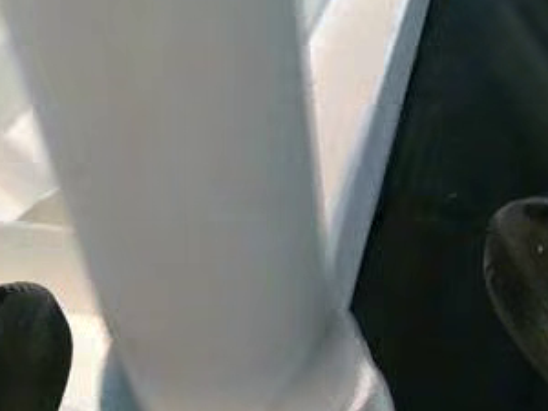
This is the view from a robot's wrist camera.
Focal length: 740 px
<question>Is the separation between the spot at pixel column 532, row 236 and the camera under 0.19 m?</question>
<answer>yes</answer>
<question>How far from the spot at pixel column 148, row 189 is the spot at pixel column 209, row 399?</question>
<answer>0.038 m</answer>
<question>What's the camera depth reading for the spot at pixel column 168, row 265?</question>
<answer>0.093 m</answer>
